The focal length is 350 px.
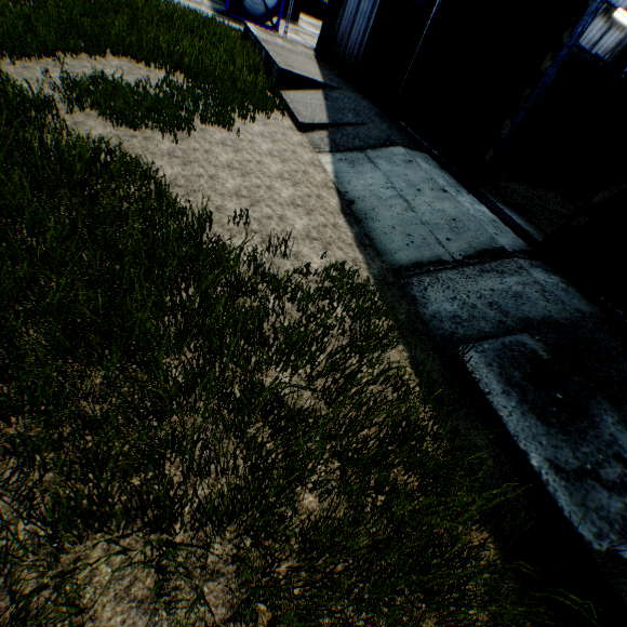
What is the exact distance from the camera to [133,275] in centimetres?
347

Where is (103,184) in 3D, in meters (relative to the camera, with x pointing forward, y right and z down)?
(4.32, -2.57, -1.57)

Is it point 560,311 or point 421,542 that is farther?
point 560,311

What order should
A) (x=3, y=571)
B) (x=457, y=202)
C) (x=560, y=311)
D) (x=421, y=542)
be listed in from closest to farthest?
(x=3, y=571), (x=421, y=542), (x=560, y=311), (x=457, y=202)

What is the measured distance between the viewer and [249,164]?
266 inches

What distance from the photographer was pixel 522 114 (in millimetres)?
6994

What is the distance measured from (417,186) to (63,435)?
7425 millimetres

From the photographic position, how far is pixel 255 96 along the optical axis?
9.39 meters

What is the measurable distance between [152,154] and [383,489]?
6.01 metres

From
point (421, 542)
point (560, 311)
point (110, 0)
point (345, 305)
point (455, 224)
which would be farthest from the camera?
point (110, 0)

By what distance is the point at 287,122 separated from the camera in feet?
30.9

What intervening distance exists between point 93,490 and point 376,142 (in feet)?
30.5

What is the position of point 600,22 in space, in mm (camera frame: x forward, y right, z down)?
(17430, 14482, -14649)

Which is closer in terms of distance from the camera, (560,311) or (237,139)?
(560,311)

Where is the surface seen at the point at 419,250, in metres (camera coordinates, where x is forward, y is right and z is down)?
(6.04, 1.87, -1.10)

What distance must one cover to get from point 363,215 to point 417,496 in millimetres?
5271

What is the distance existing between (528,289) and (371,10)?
12.6 metres

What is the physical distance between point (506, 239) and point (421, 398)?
173 inches

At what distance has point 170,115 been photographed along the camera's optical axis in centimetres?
690

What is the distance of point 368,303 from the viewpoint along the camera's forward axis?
4.45 metres

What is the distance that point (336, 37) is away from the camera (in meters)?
14.8

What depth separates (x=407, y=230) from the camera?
21.1 feet
